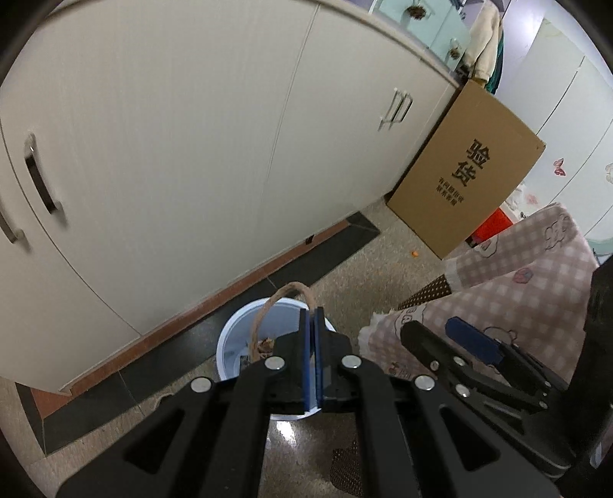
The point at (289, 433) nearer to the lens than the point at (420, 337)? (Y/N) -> N.
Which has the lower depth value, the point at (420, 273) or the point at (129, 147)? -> The point at (129, 147).
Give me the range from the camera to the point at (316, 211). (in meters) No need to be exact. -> 0.72 m.
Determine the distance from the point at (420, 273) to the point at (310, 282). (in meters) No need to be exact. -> 0.55 m.
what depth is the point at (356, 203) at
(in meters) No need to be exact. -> 0.93 m.
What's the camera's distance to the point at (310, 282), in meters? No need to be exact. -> 0.83 m.
